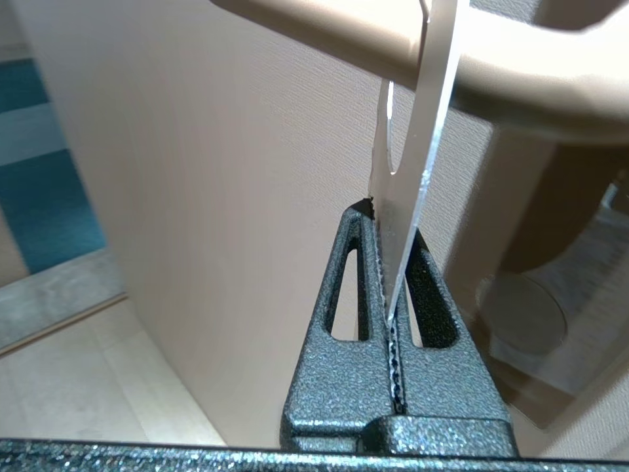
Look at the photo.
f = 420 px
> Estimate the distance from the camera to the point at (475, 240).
0.161 meters
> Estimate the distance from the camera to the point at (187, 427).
1.020 meters
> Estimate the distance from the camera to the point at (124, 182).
0.649 meters
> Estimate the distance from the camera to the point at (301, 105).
0.237 meters
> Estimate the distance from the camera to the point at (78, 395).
1.086 meters
